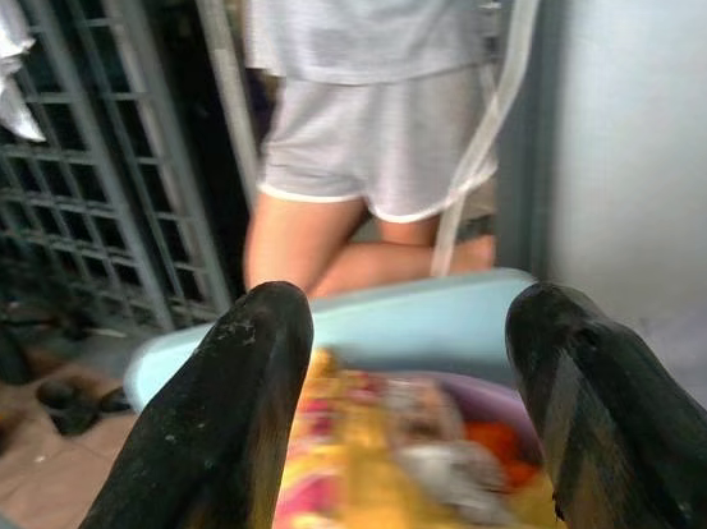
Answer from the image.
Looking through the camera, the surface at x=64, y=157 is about 45.5 in away.
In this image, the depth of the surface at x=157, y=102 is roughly 39.0 in.
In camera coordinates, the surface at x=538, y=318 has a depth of 3.5 in.
